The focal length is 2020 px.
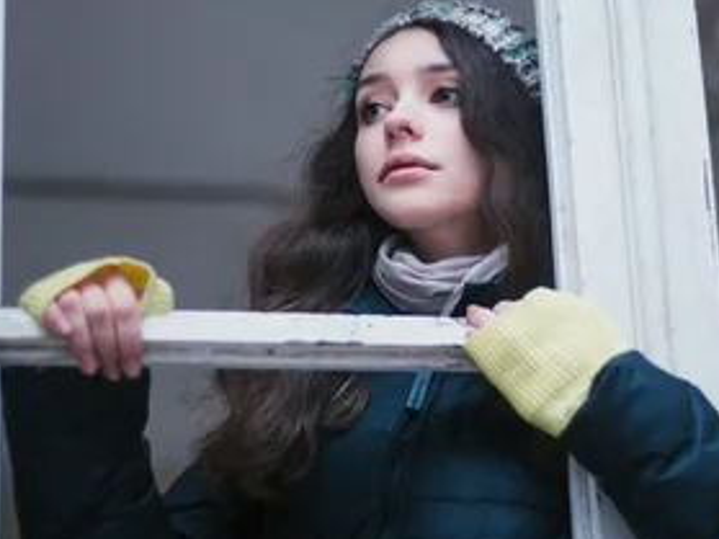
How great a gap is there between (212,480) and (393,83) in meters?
0.48

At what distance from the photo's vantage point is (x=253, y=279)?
2310mm

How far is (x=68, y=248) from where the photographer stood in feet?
13.1

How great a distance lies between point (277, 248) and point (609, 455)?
77 centimetres

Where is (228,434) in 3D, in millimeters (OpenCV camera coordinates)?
(-133, 167, 2050)

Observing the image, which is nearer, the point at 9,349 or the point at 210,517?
the point at 9,349

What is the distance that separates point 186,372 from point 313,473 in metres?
2.01

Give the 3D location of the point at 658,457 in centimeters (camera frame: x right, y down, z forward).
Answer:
(23, 15, 157)

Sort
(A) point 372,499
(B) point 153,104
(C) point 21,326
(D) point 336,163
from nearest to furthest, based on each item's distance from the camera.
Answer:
(C) point 21,326, (A) point 372,499, (D) point 336,163, (B) point 153,104

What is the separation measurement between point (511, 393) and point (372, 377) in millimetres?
427

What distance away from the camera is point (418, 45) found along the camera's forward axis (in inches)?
87.4

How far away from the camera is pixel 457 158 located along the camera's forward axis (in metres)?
2.15

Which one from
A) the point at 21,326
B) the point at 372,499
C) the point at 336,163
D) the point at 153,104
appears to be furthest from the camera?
the point at 153,104

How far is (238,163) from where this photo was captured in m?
3.93

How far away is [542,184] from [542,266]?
10cm

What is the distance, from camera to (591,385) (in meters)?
1.60

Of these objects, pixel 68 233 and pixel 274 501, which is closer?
pixel 274 501

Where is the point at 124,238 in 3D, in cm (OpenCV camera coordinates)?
(-46, -6, 396)

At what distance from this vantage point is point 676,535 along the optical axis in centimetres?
158

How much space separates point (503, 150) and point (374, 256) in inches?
8.7

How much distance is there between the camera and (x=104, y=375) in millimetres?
1649

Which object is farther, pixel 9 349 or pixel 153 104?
pixel 153 104

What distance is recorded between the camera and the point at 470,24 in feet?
7.28
